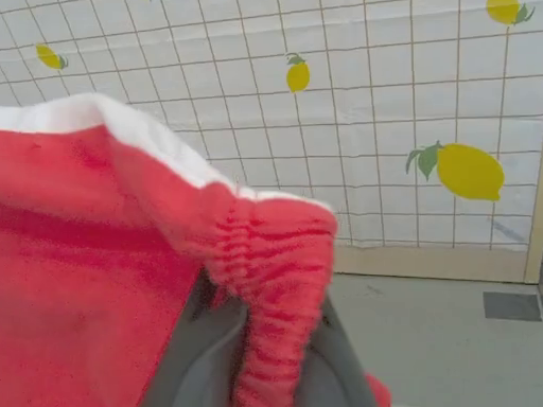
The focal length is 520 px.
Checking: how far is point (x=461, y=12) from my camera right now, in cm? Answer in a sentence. Point (x=461, y=12) appears at a camera distance of 52.6 cm.
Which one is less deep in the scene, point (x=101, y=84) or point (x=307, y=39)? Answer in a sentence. Comparing how far point (x=101, y=84) and point (x=307, y=39) are from the camera, the nearer is point (x=307, y=39).
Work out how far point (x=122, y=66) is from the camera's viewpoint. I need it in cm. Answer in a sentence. Point (x=122, y=66) is at a depth of 66.8 cm.
